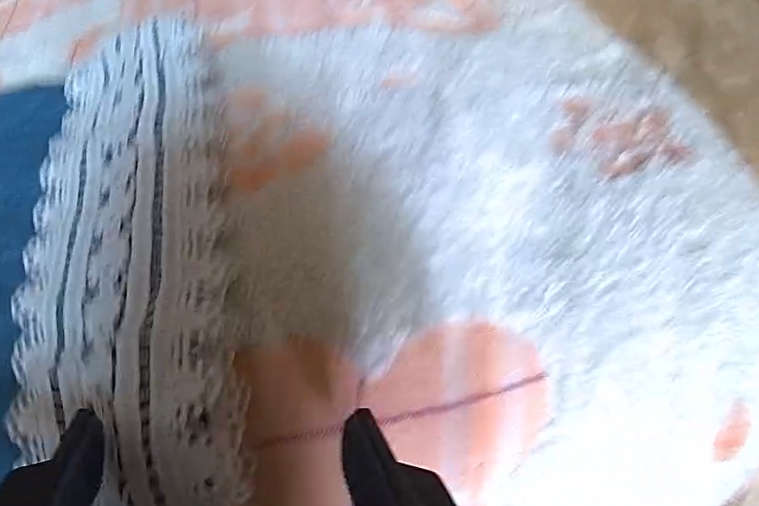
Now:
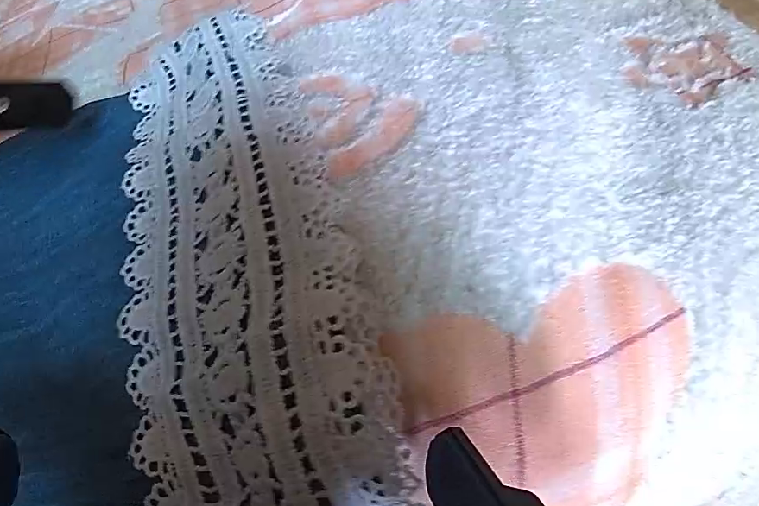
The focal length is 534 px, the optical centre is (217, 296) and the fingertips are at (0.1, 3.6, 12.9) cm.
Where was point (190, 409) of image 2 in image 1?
[63, 393]
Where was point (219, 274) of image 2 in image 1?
[105, 273]
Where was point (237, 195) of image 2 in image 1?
[134, 203]
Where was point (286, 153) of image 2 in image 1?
[186, 169]
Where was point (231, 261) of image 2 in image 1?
[117, 263]
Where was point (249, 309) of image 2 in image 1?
[123, 312]
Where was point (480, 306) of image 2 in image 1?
[338, 340]
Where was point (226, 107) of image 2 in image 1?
[144, 115]
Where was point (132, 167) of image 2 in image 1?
[51, 156]
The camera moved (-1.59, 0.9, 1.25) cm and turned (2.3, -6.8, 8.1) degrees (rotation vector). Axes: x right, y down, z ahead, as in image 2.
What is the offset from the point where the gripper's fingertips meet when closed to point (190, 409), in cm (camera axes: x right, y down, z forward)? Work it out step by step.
In image 1: (63, 393)
Lens distortion: too large to triangulate
Depth by eye ≈ 13.7 cm
Right of the camera = (x − centre x) × depth ÷ focal length = (190 − 217) × 13.7 ÷ 534 = -0.7 cm
Down from the camera = (y − centre y) × depth ÷ focal length = (409 − 296) × 13.7 ÷ 534 = 2.9 cm
Offset = (right, down, depth) − fingertips = (-0.7, 2.9, 13.7) − (0.1, 3.6, 12.9) = (-0.8, -0.7, 0.8) cm
Between the fingers? maybe
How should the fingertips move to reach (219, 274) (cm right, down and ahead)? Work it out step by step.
In image 1: (105, 273)
Lens distortion: small
With the camera's turn undone = (105, 273) rotated by (-2.3, 6.8, -8.1) degrees = (169, 306)
Shift in x = 169 − 219 = -50 px
Pixels from centre = 169 − 217 = -48 px
Depth = (focal length × move right − pixels from centre × move ahead) ÷ shift = (534 × (-1.59) − (-48) × 1.25) ÷ (-50) = (-849.06 − (-60)) ÷ (-50) = -789.06 ÷ (-50) = 15.8 cm
Right of the camera = (x − centre x) × depth ÷ focal length = (219 − 217) × 15.8 ÷ 534 = 0.1 cm
Down from the camera = (y − centre y) × depth ÷ focal length = (274 − 296) × 15.8 ÷ 534 = -0.7 cm
Offset = (right, down, depth) − fingertips = (0.1, -0.7, 15.8) − (0.1, 3.6, 12.9) = (0.0, -4.3, 2.9) cm
Between the fingers? no
